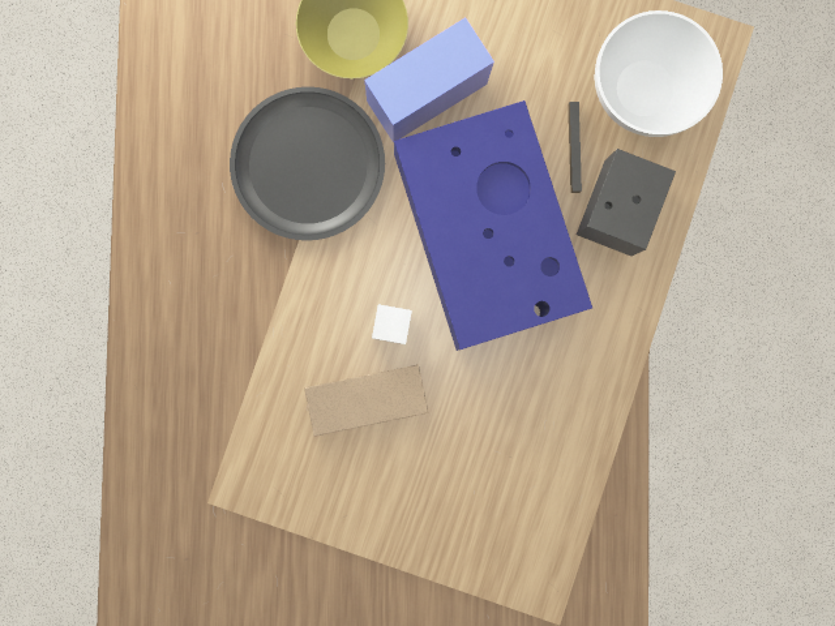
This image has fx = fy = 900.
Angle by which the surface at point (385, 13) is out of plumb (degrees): 46°
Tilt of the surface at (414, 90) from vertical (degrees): 90°
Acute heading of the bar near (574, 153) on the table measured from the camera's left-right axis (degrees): 89°
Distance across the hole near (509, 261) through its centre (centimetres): 1.0 cm
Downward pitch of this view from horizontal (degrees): 87°
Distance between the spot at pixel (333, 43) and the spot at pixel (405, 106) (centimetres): 11.9 cm
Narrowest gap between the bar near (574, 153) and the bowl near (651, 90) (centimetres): 2.1 cm
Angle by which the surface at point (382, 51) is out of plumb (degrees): 46°
